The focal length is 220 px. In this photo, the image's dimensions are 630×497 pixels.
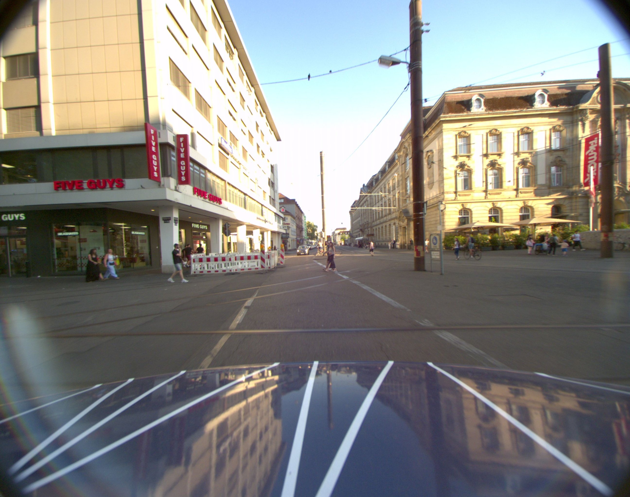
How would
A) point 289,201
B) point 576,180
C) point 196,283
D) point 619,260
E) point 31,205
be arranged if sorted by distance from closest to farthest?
point 196,283 → point 31,205 → point 619,260 → point 576,180 → point 289,201

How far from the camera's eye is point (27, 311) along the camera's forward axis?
6227 mm

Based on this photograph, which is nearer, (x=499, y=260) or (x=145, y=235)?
(x=499, y=260)

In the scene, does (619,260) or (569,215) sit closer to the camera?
(619,260)

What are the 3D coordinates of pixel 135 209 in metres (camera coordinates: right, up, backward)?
(-10.88, 2.51, -13.30)

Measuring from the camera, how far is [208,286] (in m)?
9.19

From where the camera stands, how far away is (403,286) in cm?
799

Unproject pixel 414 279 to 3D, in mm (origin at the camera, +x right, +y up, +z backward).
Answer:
(4083, -1173, -9180)

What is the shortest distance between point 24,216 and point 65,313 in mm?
13088

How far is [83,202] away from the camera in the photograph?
11475mm

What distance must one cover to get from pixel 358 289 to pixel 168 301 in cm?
616

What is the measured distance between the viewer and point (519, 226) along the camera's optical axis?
93.0 ft

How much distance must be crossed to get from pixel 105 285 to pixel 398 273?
561 inches

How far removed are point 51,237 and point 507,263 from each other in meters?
27.6

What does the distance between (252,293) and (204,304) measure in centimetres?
161

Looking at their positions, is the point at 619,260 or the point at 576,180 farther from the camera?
the point at 576,180

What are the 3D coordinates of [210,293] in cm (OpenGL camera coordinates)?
(-375, -151, -781)

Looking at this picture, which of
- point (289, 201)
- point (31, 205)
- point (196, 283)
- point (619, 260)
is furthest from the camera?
point (289, 201)

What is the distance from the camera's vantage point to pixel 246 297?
7.14 meters

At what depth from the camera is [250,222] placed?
24.4 m

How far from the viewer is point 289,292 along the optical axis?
7693 mm

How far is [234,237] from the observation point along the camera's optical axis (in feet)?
102

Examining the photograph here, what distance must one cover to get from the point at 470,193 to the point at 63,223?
38.3 m
